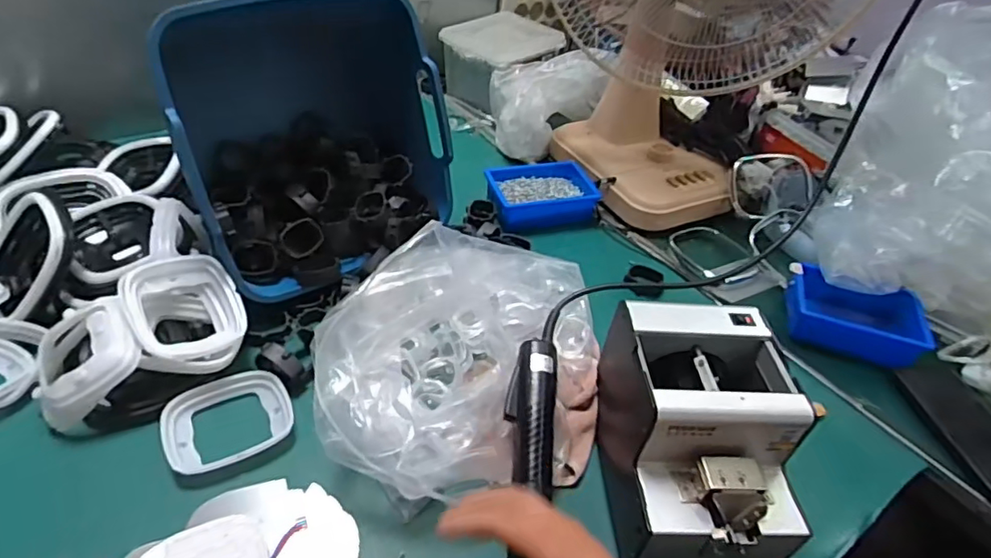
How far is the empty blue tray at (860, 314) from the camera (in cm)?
68.3
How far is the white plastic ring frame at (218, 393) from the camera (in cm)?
51.8
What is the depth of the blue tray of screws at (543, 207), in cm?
83.1
